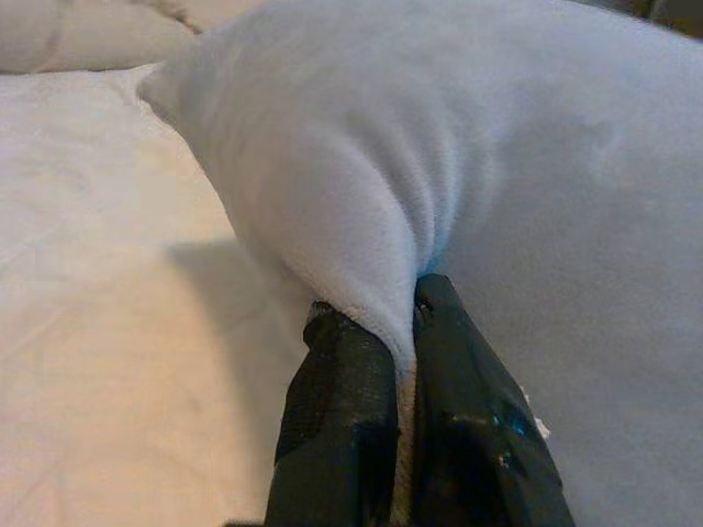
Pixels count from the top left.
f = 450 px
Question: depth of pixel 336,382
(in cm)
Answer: The camera is 6 cm from pixel 336,382.

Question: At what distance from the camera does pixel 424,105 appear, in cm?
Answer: 11 cm, roughly.

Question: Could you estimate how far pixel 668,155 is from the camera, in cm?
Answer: 11 cm.

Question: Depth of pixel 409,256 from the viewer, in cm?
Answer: Somewhere near 8 cm.

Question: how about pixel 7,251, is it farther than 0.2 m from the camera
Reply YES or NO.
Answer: YES.

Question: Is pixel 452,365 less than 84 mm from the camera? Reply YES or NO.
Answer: YES.

